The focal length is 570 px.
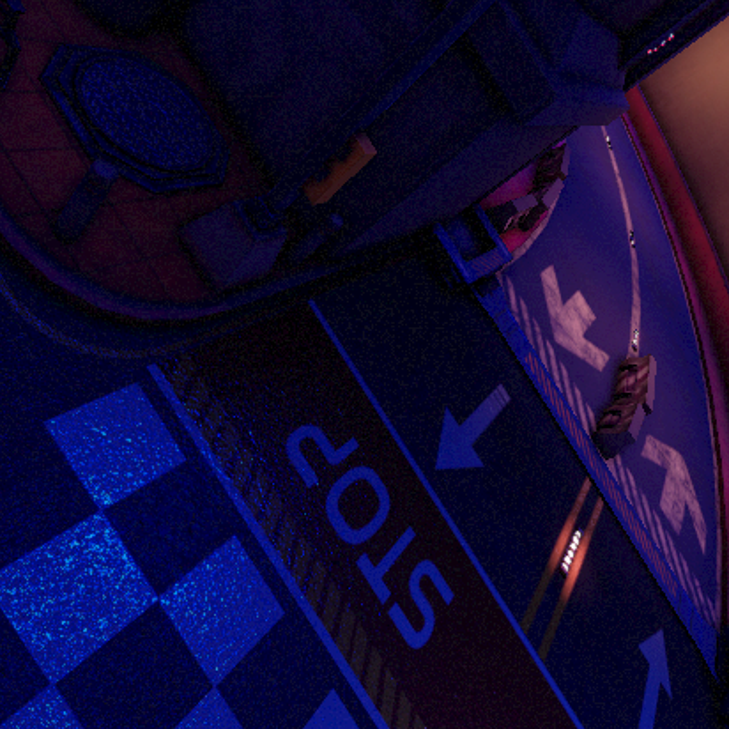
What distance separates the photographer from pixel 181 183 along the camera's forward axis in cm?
704

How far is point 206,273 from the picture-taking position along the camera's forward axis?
6727 millimetres

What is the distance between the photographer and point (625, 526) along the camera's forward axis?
11.3m

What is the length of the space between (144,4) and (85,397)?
5115mm

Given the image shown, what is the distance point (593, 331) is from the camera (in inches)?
587

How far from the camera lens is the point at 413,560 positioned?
7.30 metres

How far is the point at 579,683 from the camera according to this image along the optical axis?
8424mm

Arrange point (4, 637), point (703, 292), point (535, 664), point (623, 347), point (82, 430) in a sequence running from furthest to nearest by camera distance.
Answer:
point (703, 292) > point (623, 347) > point (535, 664) > point (82, 430) > point (4, 637)

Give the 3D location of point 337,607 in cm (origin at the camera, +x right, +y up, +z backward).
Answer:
(-26, -262, -631)

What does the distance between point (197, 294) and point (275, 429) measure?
5.79 ft

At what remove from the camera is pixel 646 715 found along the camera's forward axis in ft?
30.2

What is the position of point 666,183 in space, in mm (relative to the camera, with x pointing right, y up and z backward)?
(18032, 10832, -31657)

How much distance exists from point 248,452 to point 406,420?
2687 millimetres

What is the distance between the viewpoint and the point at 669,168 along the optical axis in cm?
3183

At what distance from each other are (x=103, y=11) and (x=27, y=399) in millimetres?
5114

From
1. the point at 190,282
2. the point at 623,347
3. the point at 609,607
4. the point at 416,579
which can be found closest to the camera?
the point at 190,282

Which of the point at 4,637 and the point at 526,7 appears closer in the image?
the point at 4,637

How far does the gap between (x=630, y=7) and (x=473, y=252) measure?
559 cm

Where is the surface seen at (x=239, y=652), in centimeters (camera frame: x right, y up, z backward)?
(-111, -263, -548)

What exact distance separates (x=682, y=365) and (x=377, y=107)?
18405mm

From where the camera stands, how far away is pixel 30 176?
5867 mm

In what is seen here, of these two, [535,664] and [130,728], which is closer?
[130,728]

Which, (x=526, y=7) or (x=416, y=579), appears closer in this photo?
(x=526, y=7)
